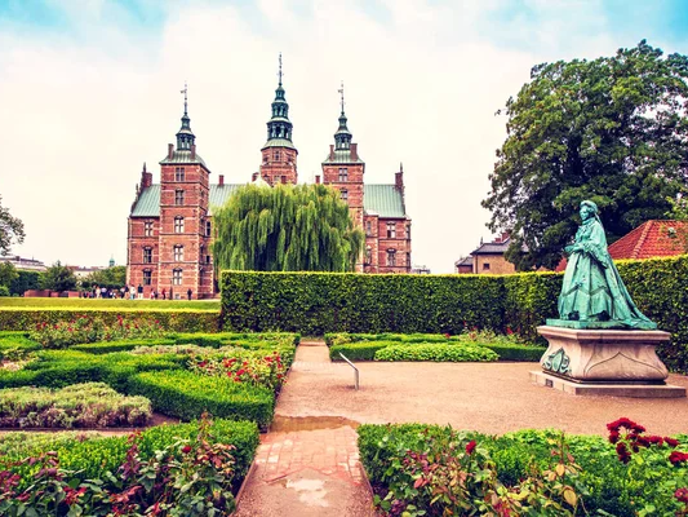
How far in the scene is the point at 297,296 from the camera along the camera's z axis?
55.1 ft

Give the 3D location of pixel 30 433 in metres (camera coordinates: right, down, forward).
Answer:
(-3.44, 1.92, 4.82)

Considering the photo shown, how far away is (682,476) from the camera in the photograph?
3.19 m

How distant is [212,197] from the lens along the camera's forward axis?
50769mm

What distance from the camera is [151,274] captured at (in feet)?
154

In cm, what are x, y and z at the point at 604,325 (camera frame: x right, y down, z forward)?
(454, 116, 801)

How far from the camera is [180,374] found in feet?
23.3

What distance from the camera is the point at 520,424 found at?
19.7 ft

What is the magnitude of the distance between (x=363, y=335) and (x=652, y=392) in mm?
8161

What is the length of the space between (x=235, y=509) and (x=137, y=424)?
293cm

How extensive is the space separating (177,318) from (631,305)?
44.6 feet

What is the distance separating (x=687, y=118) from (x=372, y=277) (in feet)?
54.6

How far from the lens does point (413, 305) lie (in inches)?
664

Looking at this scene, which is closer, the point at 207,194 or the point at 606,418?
the point at 606,418

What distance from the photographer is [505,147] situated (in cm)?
2299

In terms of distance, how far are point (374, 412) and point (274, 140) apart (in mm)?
42687

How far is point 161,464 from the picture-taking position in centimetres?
324

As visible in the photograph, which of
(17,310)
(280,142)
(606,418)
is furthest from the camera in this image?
(280,142)

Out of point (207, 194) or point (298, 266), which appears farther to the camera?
point (207, 194)

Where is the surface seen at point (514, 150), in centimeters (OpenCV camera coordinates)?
(827, -525, 2218)

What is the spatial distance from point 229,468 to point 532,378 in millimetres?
7690

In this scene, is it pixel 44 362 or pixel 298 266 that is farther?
pixel 298 266

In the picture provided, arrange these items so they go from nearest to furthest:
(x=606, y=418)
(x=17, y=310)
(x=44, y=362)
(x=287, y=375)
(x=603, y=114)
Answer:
(x=606, y=418), (x=44, y=362), (x=287, y=375), (x=17, y=310), (x=603, y=114)
